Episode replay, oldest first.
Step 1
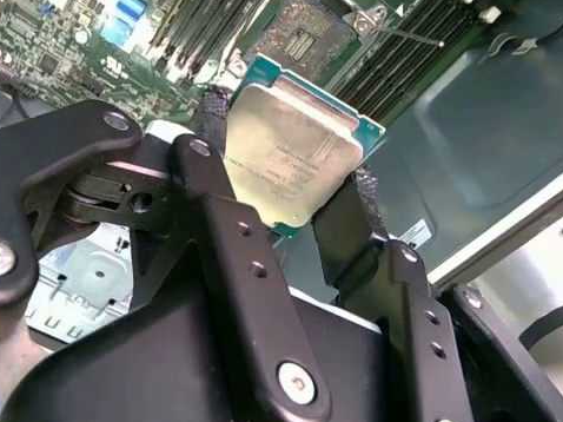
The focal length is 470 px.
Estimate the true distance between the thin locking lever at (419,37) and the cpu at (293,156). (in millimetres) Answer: around 208 mm
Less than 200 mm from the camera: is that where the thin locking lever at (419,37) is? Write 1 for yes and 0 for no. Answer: 0
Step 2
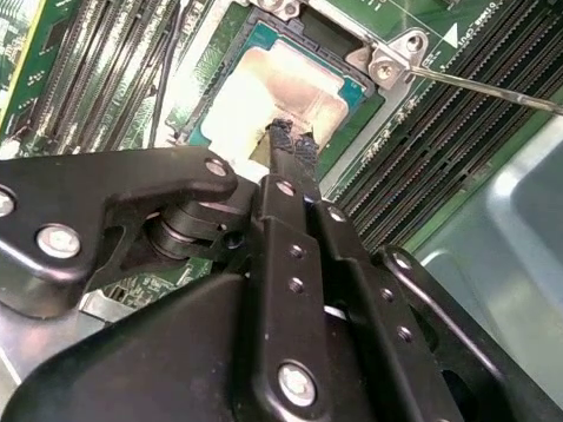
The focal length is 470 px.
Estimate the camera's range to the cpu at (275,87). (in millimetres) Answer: around 161 mm
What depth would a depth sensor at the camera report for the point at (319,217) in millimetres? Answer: around 123 mm
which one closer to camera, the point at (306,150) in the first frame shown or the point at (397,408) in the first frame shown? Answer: the point at (397,408) in the first frame shown
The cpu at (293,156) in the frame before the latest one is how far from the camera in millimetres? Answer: around 143 mm
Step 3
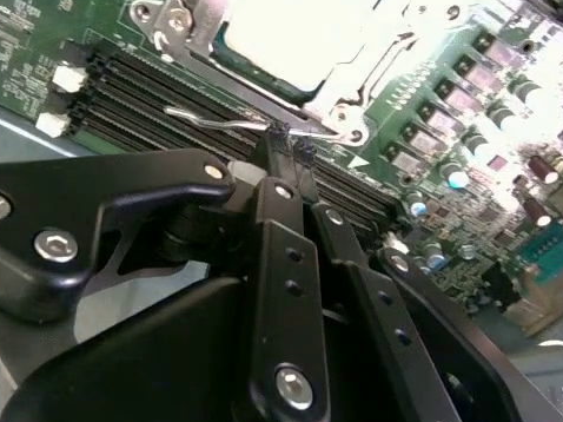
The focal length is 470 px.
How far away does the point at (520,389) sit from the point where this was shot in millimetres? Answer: around 94 mm
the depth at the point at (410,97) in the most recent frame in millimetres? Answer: around 182 mm
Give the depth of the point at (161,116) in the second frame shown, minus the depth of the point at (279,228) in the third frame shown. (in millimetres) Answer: 73 mm
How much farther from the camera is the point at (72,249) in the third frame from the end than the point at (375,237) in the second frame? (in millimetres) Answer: 102 mm
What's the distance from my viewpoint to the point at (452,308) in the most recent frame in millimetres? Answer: around 113 mm
